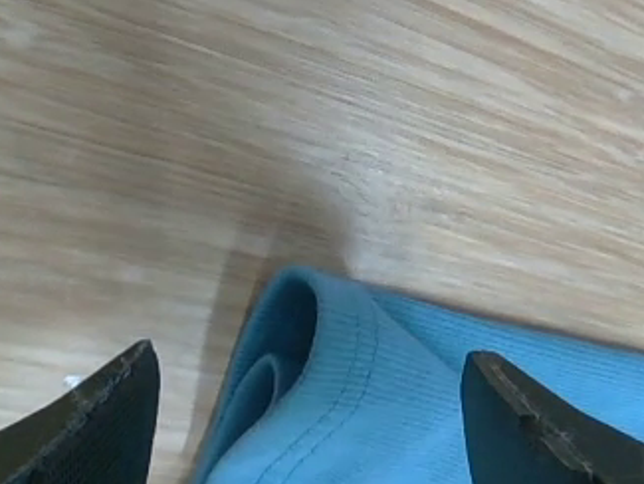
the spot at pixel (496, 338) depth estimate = 8 inches
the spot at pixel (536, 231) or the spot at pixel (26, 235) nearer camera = the spot at pixel (26, 235)
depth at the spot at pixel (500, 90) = 7 inches
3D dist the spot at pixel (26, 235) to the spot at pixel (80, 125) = 1 inch
